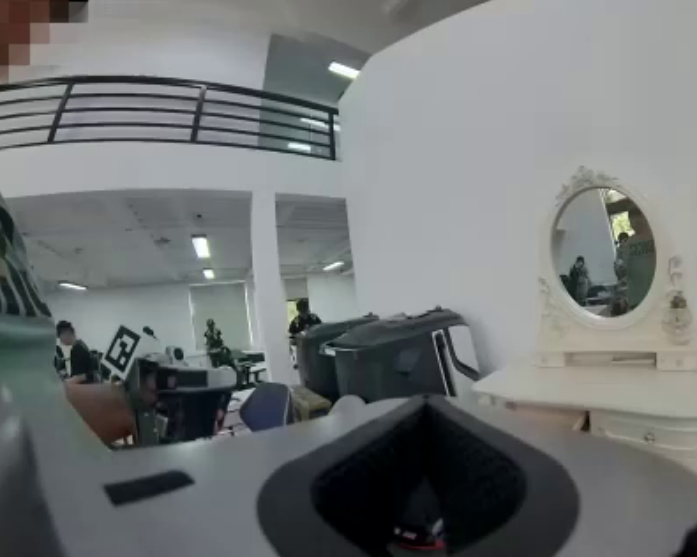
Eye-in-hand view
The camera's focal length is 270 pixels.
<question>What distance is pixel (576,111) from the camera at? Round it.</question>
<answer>78 centimetres</answer>
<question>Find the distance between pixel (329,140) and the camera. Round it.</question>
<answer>306 centimetres</answer>
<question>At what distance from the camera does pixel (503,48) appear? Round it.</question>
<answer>106 centimetres</answer>
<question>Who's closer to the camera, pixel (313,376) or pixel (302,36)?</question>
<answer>Pixel (313,376)</answer>
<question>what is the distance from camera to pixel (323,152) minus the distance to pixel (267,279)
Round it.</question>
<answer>52 centimetres</answer>
